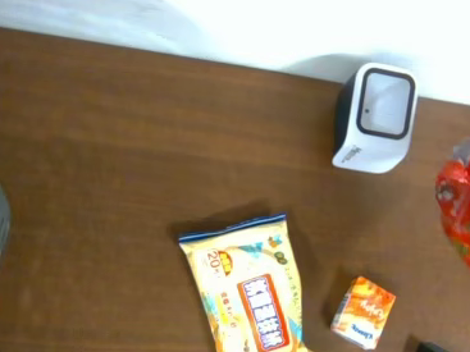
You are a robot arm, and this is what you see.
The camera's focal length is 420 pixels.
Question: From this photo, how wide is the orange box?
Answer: around 5.8 centimeters

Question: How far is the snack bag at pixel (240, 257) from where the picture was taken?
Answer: around 49.8 centimeters

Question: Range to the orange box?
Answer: around 51.3 centimeters

